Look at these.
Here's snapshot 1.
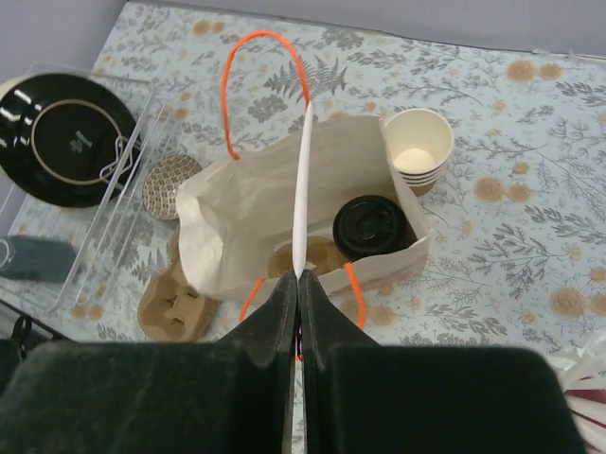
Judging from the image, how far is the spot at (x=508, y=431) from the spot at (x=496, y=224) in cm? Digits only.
56.3
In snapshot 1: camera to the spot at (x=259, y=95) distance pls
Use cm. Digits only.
69.0
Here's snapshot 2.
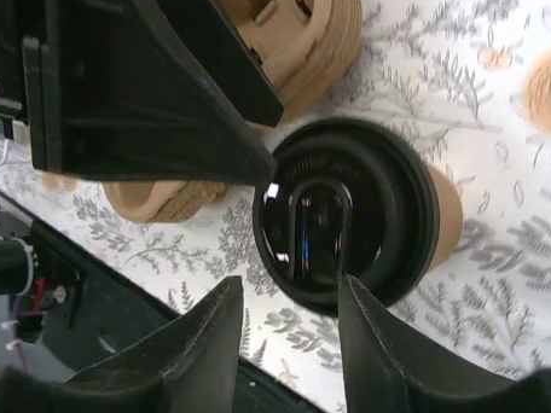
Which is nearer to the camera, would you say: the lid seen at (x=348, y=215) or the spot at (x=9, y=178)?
lid seen at (x=348, y=215)
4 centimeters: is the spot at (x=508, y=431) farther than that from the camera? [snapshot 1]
nope
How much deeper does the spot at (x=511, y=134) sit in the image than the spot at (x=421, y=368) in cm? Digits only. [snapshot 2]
17.8
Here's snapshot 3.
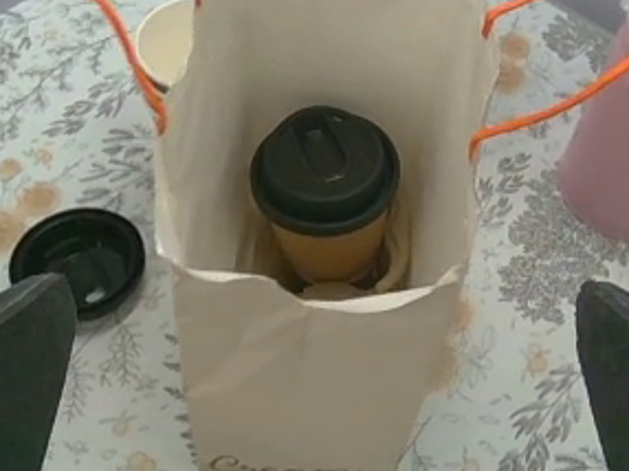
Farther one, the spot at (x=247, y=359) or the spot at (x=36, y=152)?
spot at (x=36, y=152)
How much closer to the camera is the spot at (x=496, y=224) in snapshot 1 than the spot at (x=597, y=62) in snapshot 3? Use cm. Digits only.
22.3
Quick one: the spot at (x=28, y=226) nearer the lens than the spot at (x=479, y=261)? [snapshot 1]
nope
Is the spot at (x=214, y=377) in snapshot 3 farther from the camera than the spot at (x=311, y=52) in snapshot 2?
yep
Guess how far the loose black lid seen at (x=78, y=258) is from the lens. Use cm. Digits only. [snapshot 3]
60.4
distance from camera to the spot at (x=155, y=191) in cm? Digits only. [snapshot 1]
64.2
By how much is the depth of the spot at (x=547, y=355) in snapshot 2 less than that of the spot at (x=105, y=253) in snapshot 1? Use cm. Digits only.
45.2
